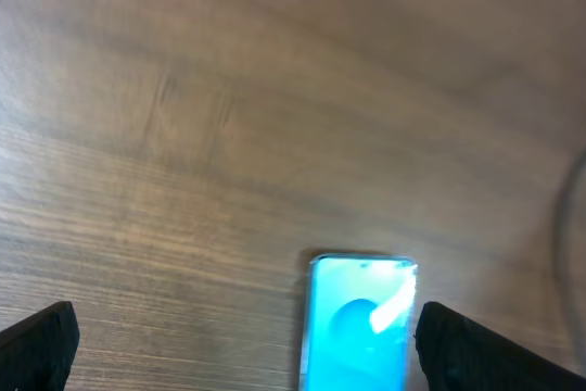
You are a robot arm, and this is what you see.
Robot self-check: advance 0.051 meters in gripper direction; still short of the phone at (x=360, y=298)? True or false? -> True.
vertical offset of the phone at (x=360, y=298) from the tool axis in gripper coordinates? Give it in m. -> The gripper's vertical error to the phone at (x=360, y=298), expressed in its own frame, is 0.075 meters down.
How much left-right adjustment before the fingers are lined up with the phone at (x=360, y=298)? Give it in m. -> In the left-right direction, the phone at (x=360, y=298) is displaced from the claw by 0.067 meters right.
